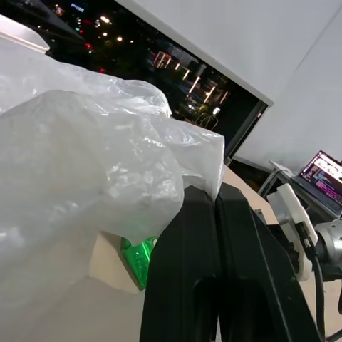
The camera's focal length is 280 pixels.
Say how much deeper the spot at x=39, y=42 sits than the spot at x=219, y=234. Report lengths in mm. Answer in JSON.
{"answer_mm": 429}

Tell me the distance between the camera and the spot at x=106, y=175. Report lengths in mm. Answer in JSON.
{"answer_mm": 76}

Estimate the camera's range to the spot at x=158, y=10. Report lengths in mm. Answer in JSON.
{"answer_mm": 940}

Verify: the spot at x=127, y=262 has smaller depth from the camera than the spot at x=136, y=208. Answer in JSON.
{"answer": false}

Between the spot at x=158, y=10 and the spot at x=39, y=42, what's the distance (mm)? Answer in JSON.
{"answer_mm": 578}

